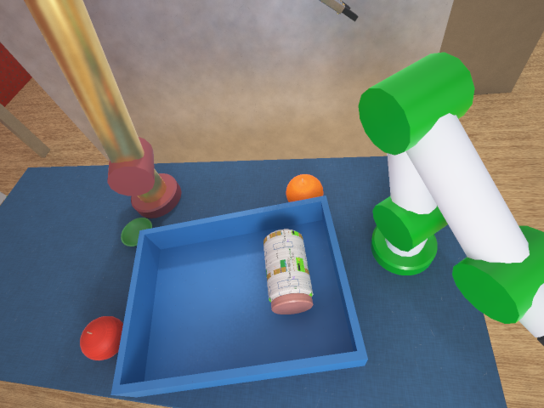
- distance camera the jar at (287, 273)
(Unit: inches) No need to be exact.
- Approximately 21 in
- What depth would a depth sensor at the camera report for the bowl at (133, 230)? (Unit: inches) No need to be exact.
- Approximately 29 in
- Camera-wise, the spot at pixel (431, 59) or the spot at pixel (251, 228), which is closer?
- The spot at pixel (431, 59)
